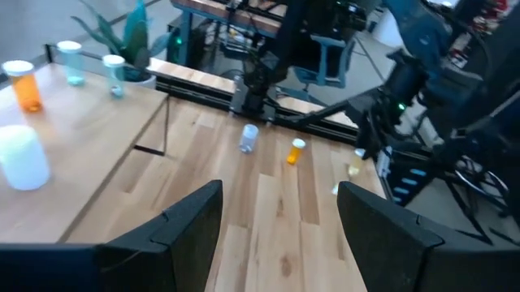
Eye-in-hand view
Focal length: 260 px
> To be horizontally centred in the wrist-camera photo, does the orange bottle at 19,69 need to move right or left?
Right
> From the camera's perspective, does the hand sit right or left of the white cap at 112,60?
Right
